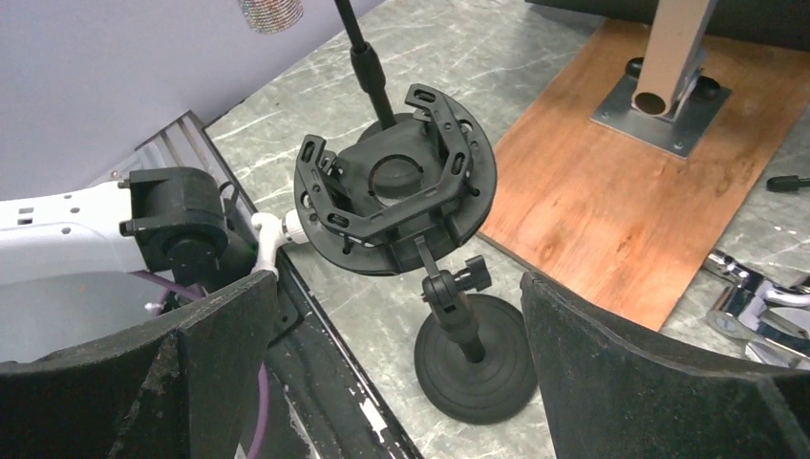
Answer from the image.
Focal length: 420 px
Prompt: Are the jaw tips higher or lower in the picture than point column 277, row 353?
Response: higher

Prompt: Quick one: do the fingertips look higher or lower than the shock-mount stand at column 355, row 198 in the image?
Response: lower

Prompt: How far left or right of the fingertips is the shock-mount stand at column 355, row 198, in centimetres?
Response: 2.9 centimetres to the left

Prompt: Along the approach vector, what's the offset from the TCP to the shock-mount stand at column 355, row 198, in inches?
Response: 3.6 inches

